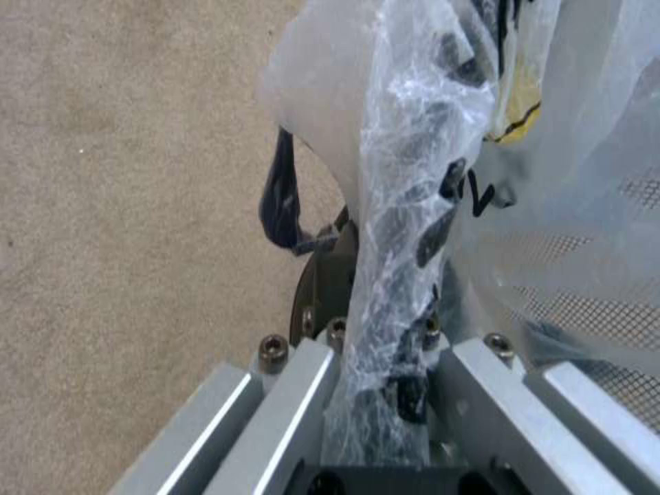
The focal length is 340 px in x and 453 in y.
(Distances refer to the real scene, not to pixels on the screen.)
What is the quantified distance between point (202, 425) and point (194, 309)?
0.347 metres

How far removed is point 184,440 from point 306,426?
0.087ft

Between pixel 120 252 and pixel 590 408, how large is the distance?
438 millimetres

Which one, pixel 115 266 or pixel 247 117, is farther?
pixel 247 117

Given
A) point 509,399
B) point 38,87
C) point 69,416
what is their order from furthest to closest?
point 38,87 > point 69,416 > point 509,399

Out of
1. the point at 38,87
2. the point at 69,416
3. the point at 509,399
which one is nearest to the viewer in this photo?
the point at 509,399

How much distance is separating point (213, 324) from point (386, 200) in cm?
35.0

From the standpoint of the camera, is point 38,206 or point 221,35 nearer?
point 38,206

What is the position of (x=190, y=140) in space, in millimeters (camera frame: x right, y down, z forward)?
(-185, -109, 440)

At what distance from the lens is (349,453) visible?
3.53 inches

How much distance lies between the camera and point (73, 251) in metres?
0.378

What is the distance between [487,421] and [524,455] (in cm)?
1.1

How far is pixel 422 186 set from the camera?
0.087 m

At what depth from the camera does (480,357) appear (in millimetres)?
87

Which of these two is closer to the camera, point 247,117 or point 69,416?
point 69,416

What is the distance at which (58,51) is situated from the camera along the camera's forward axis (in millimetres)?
430

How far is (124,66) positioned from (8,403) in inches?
12.79

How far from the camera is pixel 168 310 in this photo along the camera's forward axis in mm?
385

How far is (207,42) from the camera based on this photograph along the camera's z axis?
47.8cm

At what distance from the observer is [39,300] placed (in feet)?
1.181

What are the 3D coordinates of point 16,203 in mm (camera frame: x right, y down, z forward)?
(-360, -41, 378)

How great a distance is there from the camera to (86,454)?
0.338 meters

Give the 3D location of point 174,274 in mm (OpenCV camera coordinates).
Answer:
(-186, 22, 396)
